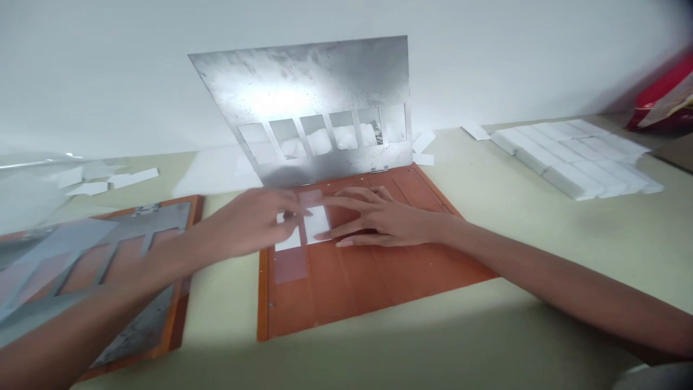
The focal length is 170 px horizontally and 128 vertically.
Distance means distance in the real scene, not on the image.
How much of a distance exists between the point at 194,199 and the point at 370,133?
0.364 metres

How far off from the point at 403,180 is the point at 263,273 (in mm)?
287

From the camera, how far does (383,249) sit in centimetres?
23.7

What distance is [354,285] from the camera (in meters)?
0.209

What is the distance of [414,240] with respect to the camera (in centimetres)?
21.7

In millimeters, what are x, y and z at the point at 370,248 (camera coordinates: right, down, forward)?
(25, 102, 238)

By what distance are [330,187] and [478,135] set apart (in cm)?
41.1

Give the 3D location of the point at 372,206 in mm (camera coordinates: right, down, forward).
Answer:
(27, 25, 238)

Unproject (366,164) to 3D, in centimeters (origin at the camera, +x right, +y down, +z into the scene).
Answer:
(2.6, -7.1, 32.1)

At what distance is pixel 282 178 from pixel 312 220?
0.116 meters

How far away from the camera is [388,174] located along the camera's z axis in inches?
13.07

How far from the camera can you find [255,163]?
0.282 metres

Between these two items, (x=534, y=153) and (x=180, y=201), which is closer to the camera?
(x=180, y=201)

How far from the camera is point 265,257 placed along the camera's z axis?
23.5cm

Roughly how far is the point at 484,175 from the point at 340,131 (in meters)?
0.314

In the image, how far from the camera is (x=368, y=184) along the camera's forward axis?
31.9cm

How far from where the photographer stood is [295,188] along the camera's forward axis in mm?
315

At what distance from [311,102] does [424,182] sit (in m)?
0.254

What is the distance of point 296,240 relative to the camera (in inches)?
9.85
